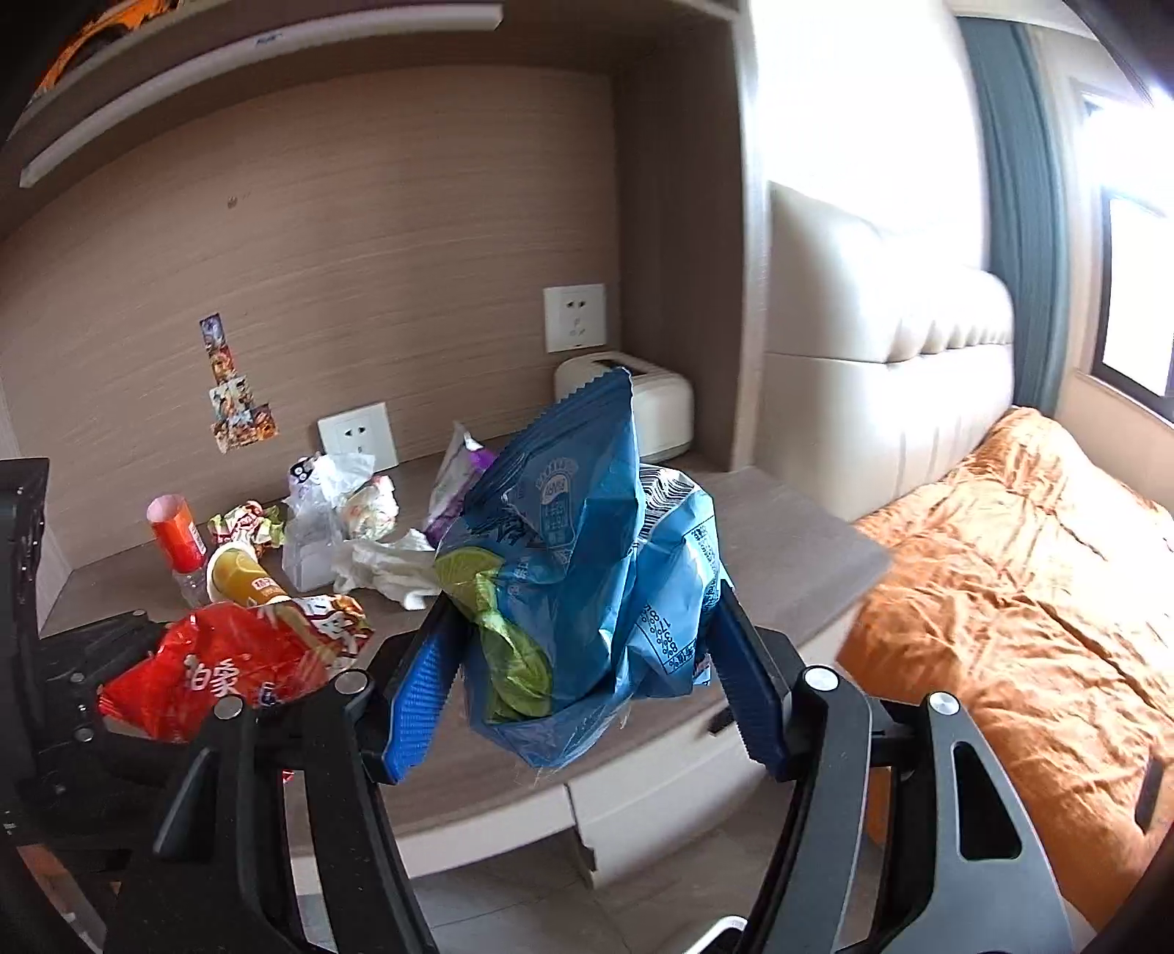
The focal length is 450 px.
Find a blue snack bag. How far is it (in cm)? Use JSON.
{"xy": [580, 561], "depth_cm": 9.1}
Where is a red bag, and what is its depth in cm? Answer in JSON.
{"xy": [271, 654], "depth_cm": 12.6}
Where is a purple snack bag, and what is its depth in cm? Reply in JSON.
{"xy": [462, 465], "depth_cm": 30.6}
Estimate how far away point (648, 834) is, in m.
0.446
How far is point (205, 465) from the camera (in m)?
0.405
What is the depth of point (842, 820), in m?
0.040
